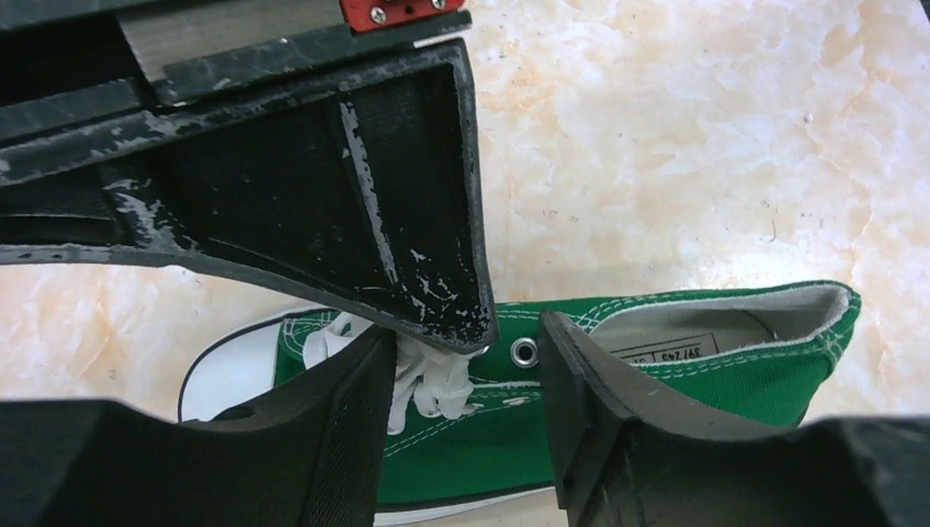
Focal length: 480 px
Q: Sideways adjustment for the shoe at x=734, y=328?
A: Right 9.8 centimeters
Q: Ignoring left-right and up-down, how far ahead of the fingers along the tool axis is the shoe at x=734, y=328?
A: Around 1.4 centimeters
